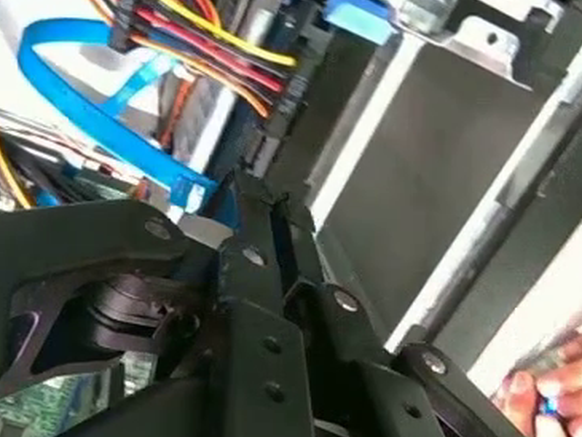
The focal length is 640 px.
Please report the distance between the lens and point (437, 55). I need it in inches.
11.4 inches
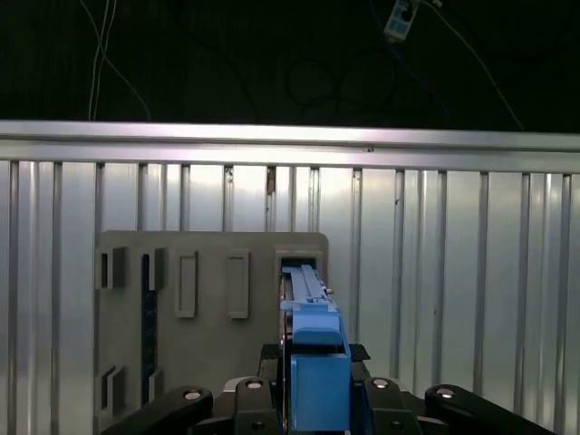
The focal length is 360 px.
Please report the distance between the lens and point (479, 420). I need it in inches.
3.9 inches
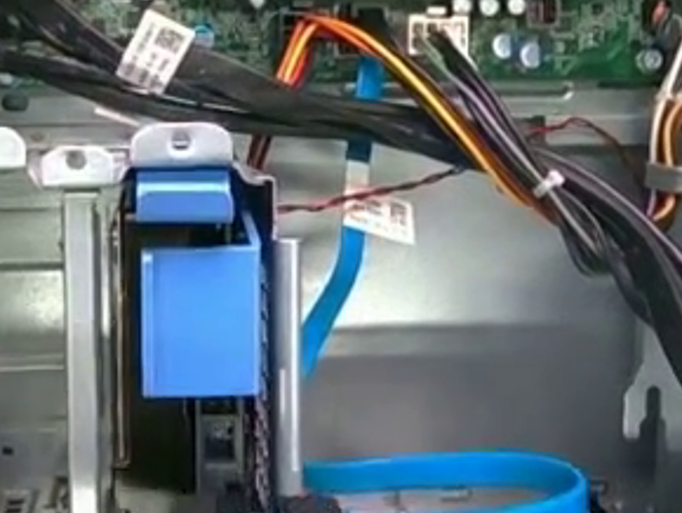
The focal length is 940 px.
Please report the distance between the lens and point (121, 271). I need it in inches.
6.4 inches
